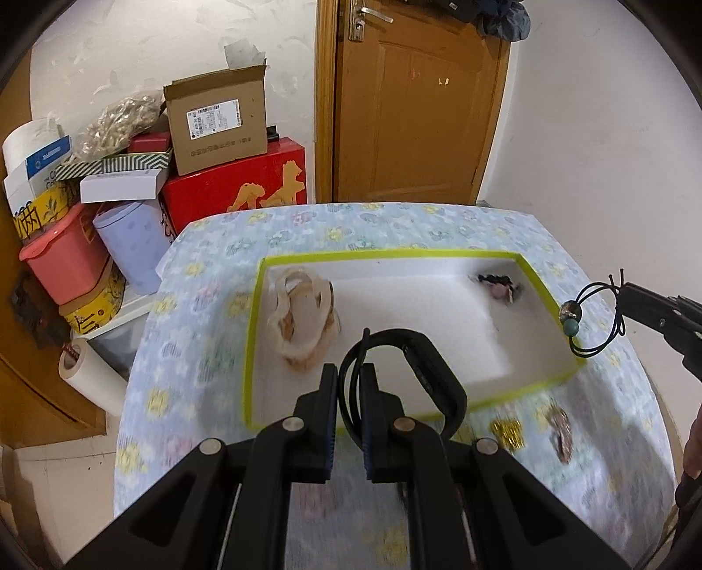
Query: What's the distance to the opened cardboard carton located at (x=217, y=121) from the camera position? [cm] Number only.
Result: 48.2
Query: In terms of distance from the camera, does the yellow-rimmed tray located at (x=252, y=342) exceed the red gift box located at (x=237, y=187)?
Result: no
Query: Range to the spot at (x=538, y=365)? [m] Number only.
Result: 0.199
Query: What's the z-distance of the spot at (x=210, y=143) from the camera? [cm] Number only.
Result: 51.3
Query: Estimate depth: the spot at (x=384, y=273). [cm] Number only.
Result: 25.6
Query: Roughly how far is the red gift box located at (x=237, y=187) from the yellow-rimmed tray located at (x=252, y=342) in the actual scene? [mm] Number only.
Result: 591
